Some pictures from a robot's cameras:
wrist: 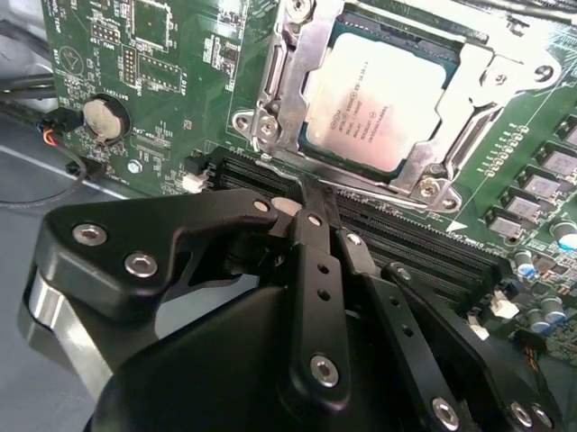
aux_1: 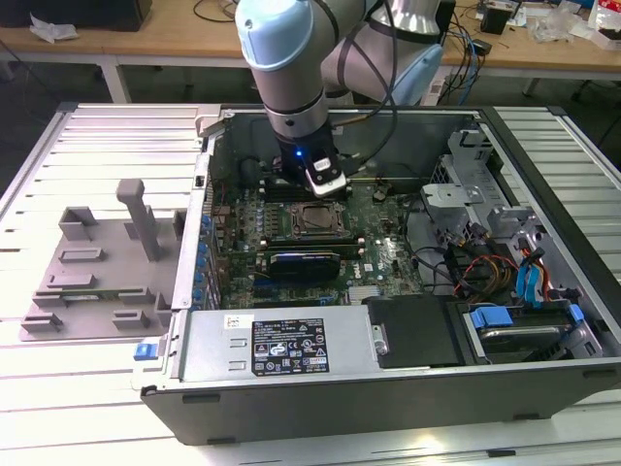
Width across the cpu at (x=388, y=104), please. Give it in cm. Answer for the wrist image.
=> ~4.5 cm
